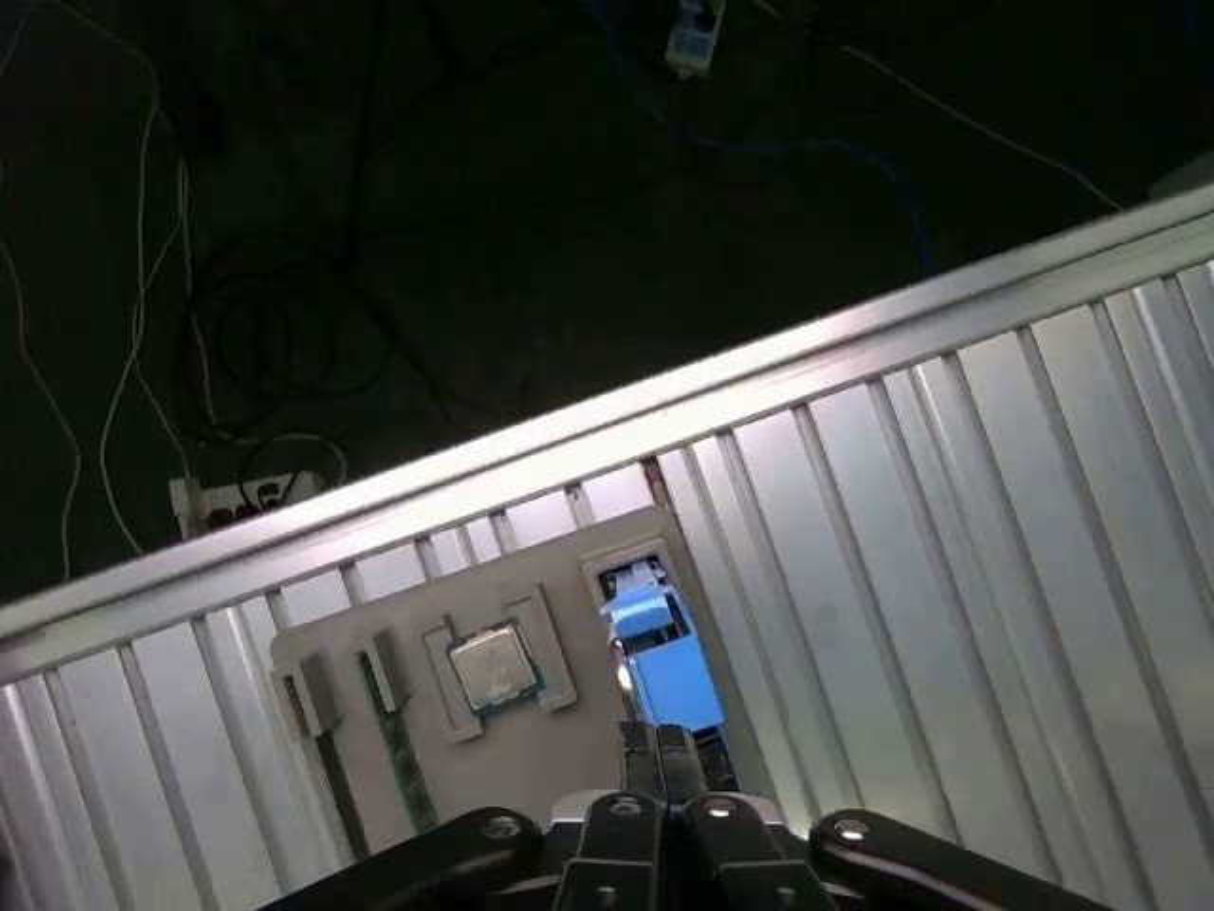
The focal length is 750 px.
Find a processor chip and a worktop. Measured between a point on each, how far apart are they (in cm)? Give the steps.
Processor chip: at (488, 669), depth ~ 35.2 cm
Worktop: at (949, 494), depth ~ 37.4 cm
Difference in the image plane ~ 24.1 cm
Depth difference = 37.4 - 35.2 = 2.2 cm
Straight-line distance = sqrt(difference in the image plane**2 + depth difference**2) = sqrt(24.1**2 + 2.2**2) = 24.2 cm
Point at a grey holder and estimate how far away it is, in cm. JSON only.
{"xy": [549, 570], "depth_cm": 36.6}
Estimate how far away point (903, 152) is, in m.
1.231
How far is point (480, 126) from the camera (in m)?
1.226
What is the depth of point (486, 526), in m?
0.375
